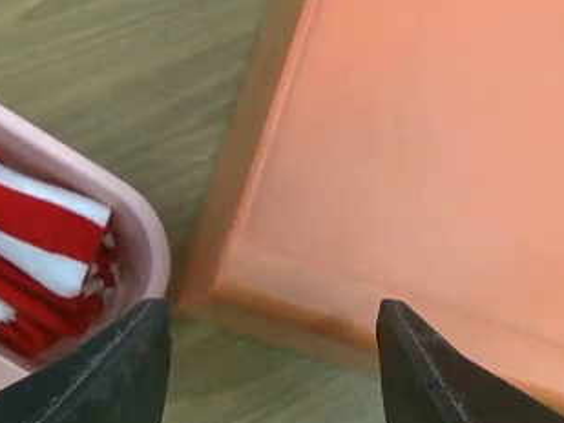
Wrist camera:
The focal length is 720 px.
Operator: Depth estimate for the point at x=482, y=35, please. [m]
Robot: 0.187 m
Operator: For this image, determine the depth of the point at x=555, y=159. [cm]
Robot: 18.6 cm
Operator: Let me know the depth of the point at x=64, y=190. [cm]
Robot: 23.2 cm
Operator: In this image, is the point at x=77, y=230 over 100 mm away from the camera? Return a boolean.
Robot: true
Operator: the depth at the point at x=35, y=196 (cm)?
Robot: 22.8 cm
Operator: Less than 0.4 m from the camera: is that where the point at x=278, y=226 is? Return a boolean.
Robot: true
